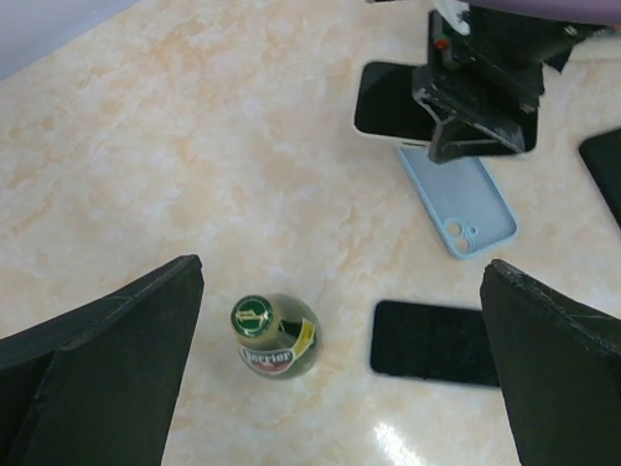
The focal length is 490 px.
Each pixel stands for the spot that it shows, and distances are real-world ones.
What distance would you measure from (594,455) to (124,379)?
89 mm

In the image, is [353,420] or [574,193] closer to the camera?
[353,420]

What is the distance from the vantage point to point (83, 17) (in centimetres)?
60.1

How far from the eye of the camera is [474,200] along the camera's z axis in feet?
1.618

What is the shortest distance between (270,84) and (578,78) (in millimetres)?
355

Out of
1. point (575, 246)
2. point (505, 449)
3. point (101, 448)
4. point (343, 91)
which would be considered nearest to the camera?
point (101, 448)

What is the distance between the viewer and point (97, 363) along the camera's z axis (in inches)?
3.60

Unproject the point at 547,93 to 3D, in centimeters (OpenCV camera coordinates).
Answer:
(26.9, -15.8, 52.8)

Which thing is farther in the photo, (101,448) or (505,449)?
(505,449)

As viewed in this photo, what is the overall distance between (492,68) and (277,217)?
28.1 centimetres

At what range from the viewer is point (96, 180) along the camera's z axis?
537mm

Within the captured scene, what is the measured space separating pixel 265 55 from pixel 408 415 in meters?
0.424

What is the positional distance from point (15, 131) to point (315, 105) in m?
0.347

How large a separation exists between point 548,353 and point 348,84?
0.492m

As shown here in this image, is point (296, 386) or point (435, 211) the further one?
point (435, 211)

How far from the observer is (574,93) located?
0.525m

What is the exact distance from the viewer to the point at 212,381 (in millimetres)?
463

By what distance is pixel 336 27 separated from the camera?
0.576m

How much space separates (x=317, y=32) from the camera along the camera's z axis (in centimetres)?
57.6

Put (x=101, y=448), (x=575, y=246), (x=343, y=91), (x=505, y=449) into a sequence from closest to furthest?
(x=101, y=448) → (x=505, y=449) → (x=575, y=246) → (x=343, y=91)

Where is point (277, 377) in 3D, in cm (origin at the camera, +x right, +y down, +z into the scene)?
(-2.6, 11.2, 38.4)

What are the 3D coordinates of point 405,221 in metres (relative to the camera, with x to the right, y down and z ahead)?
(0.099, -0.012, 0.495)

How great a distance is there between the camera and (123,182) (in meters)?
0.533
